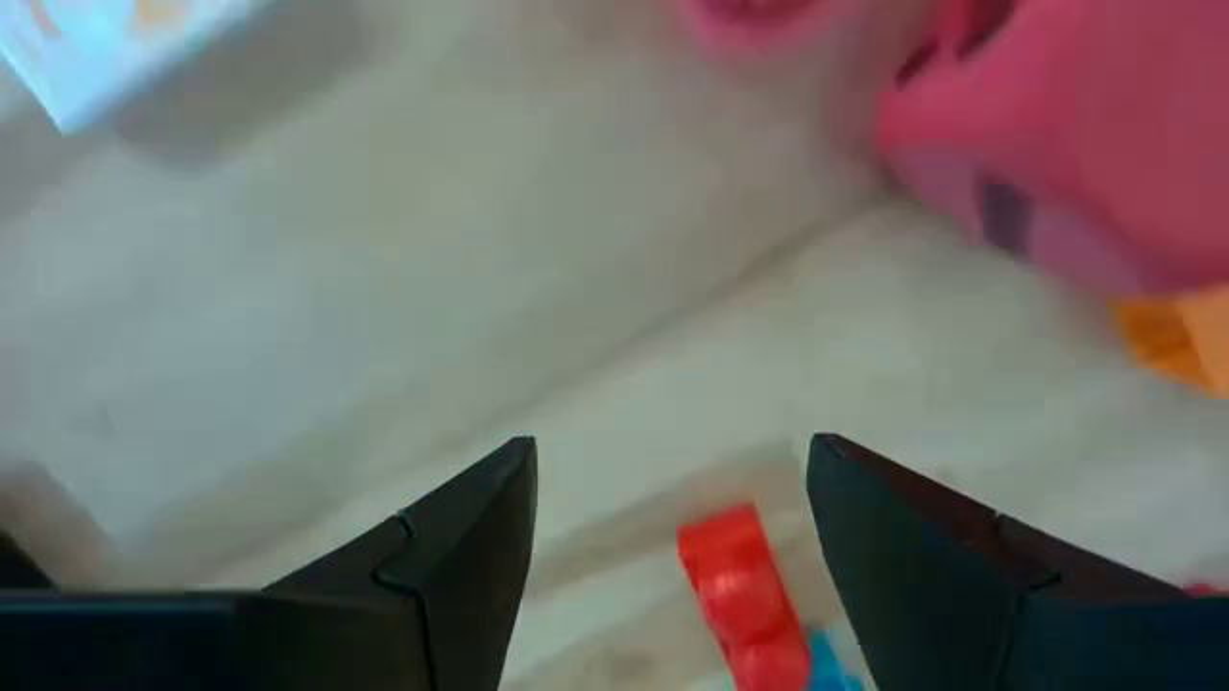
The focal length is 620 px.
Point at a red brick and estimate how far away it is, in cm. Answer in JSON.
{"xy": [740, 576], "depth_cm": 20.6}
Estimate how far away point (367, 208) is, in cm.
20.5
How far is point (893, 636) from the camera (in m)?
0.08
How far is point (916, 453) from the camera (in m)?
0.23
